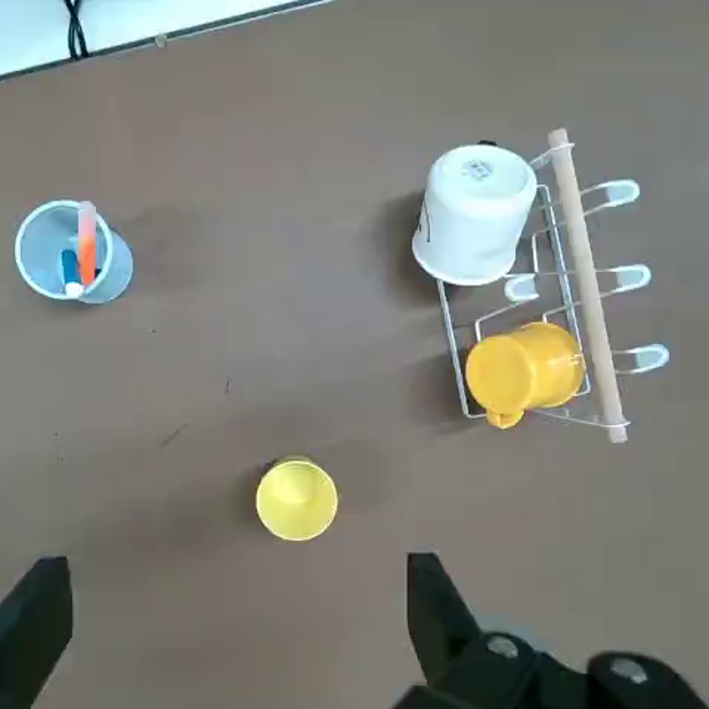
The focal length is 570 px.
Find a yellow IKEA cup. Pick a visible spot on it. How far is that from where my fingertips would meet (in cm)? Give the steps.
Where the fingertips would meet: at (243, 557), depth ≈ 15.6 cm
Yellow IKEA cup: at (531, 368), depth ≈ 45.3 cm
Ahead = object depth - fingertip depth = 45.3 - 15.6 = 29.7 cm
Right of the fingertips ≈ 21.2 cm
Down from the fingertips ≈ -4.6 cm
Straight-line distance = √(ahead² + right² + down²) = √(29.7² + 21.2² + (-4.6)²) = 36.8 cm
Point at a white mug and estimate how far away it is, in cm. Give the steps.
Position in the image: (482, 185)
Edges: (451, 282), (494, 145)
Apparent span = √((494 - 451)² + (282 - 145)²) = 144 px
Actual span ≈ 11.9 cm
Depth = focal length × actual span / apparent span = 570 × 11.9 / 144 = 47.1 cm
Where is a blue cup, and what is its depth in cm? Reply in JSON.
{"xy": [48, 229], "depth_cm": 54.2}
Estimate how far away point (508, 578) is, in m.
0.618
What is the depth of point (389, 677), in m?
0.622
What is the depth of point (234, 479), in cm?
62.0
